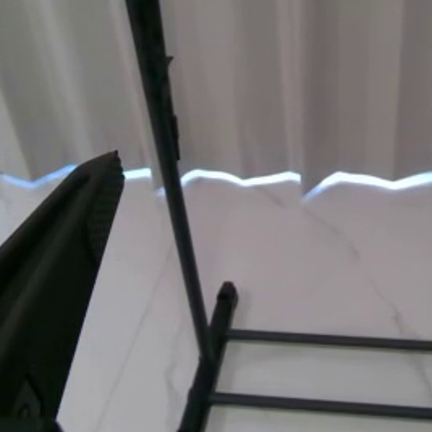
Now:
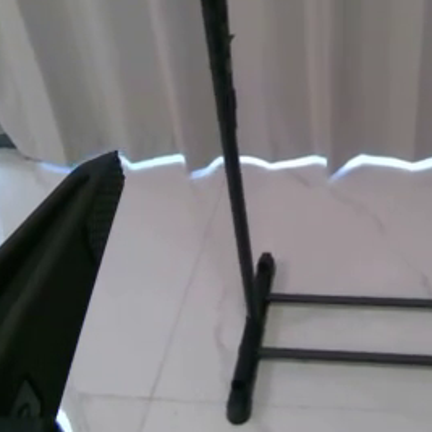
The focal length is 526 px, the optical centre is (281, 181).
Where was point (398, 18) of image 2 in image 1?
[376, 29]
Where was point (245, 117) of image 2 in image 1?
[216, 128]
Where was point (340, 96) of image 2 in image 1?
[315, 111]
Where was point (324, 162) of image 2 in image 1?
[298, 179]
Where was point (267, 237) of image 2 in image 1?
[230, 263]
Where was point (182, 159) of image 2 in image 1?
[148, 173]
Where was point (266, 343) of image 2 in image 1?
[219, 388]
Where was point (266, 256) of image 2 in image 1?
[227, 285]
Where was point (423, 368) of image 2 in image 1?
[388, 418]
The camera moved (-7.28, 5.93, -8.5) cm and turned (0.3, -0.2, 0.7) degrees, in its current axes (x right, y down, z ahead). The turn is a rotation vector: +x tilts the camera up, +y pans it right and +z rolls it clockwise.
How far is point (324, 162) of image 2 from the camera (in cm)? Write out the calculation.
Same point in image 1: (298, 179)
Lens distortion: small
Without the rotation = (298, 179) rotated by (-0.3, 0.2, -0.7) degrees = (300, 182)
Parallax in x = 300 - 324 = -24 px
Pixels from centre = 300 - 281 = 19 px
Depth = (focal length * move right - pixels from centre * move ahead) / parallax = (526 * (-7.28) - 19 * (-8.5)) / (-24) = (-3829.28 - (-161.5)) / (-24) = -3667.78 / (-24) = 152.8 cm
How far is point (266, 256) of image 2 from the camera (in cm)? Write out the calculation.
Same point in image 1: (227, 285)
Lens distortion: small
Without the rotation = (227, 285) rotated by (-0.3, 0.2, -0.7) degrees = (230, 288)
Parallax in x = 230 - 266 = -36 px
Pixels from centre = 230 - 281 = -51 px
Depth = (focal length * move right - pixels from centre * move ahead) / parallax = (526 * (-7.28) - (-51) * (-8.5)) / (-36) = (-3829.28 - 433.5) / (-36) = -4262.78 / (-36) = 118.4 cm
